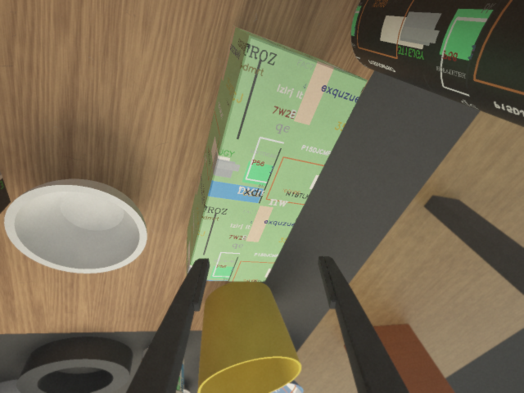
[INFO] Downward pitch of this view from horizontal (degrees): 51
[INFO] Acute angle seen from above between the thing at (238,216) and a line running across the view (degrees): 71
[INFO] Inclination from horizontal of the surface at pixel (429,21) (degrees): 90
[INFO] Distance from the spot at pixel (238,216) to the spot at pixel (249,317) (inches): 5.5
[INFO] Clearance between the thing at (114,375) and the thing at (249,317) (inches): 4.2
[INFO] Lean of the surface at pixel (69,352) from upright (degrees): 0
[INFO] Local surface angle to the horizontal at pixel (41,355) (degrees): 90
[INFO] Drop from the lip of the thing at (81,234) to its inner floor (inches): 1.0
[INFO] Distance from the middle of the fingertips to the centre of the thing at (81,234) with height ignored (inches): 4.5
